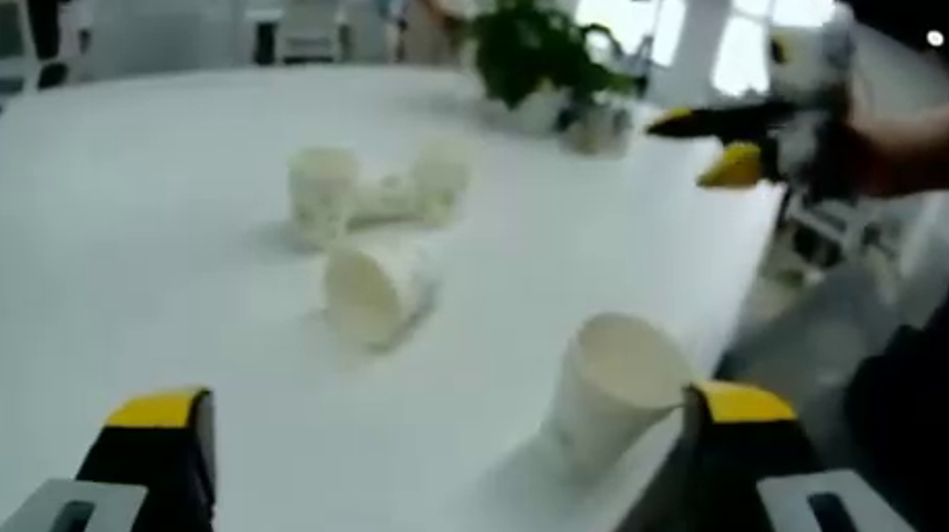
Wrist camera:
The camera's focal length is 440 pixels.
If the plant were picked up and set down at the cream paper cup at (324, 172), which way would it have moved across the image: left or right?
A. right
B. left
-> B
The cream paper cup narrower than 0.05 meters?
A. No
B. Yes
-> A
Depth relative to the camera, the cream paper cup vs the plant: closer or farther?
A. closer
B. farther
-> A
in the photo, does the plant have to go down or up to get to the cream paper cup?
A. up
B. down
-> B
